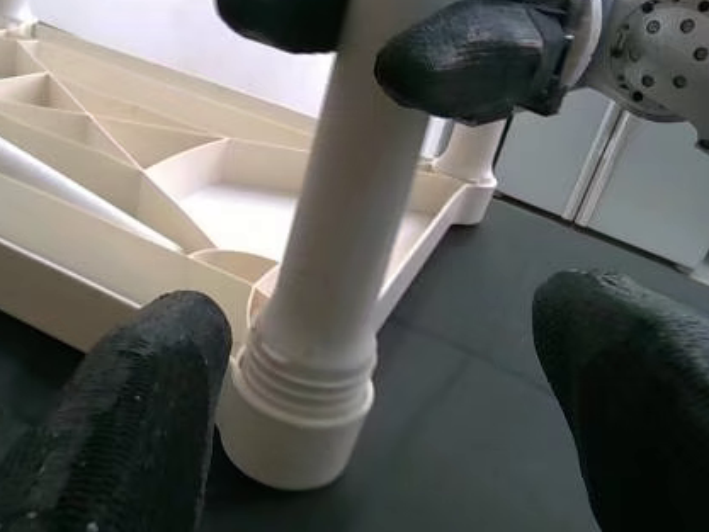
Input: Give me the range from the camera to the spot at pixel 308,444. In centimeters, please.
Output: 26.6 cm
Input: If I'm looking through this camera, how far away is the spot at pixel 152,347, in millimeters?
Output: 77 mm
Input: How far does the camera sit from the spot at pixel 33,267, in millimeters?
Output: 276 mm
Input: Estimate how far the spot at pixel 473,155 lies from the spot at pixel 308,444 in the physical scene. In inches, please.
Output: 13.4 in
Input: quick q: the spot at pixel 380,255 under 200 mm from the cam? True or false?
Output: false
